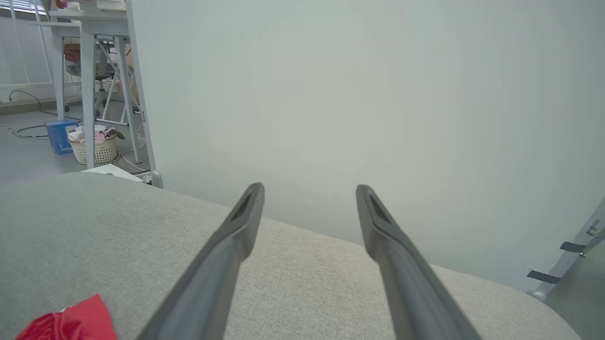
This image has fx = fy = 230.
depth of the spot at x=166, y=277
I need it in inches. 12.0 in
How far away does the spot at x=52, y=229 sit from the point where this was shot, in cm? 35.8 cm
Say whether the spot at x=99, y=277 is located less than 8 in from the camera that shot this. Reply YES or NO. NO
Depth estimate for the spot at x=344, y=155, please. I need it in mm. 555 mm
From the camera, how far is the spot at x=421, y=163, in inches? 19.7 in
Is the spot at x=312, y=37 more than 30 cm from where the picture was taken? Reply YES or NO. YES
